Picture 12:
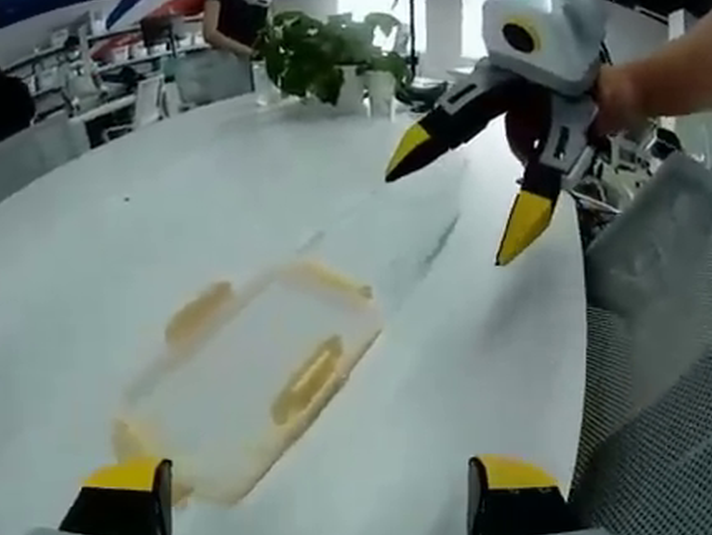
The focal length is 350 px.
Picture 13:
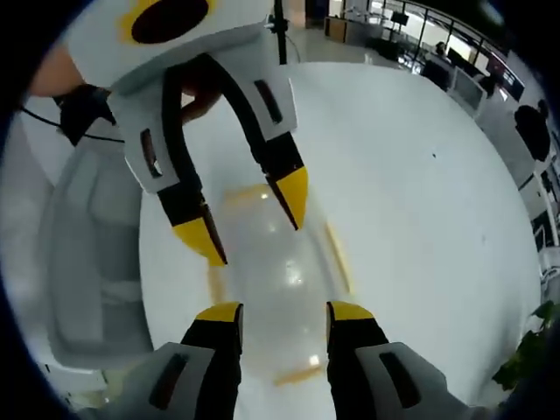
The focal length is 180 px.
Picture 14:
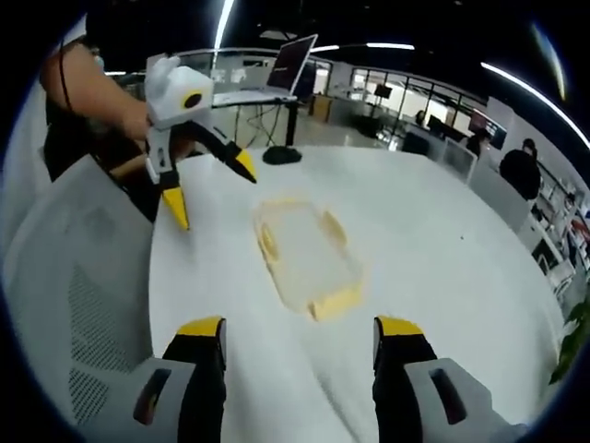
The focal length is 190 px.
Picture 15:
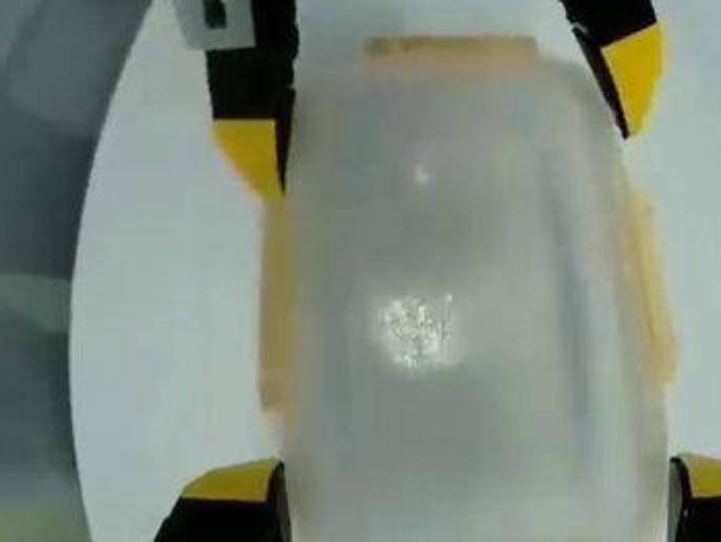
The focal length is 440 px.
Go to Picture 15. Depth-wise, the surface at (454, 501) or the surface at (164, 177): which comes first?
the surface at (454, 501)

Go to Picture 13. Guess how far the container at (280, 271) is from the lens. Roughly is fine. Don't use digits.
two hundred ten millimetres

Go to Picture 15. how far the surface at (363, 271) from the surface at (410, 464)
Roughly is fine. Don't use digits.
seventy-two millimetres

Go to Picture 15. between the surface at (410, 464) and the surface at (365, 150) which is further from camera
the surface at (365, 150)

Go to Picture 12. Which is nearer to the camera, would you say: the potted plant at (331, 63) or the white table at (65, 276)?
the white table

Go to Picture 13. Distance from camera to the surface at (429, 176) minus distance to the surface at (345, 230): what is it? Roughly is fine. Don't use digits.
thirty-five millimetres

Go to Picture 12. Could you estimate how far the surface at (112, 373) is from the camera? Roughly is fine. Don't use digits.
two hundred two millimetres

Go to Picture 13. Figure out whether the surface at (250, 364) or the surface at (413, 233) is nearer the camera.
the surface at (250, 364)

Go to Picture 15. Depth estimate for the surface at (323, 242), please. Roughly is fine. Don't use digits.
one hundred sixty-nine millimetres

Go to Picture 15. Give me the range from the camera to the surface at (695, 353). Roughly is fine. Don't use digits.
one hundred fifty-nine millimetres

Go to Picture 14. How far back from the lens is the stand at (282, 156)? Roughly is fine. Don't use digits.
four hundred fifty-seven millimetres

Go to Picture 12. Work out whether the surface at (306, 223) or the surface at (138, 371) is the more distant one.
the surface at (306, 223)

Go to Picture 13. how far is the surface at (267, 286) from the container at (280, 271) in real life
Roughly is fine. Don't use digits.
twenty-four millimetres

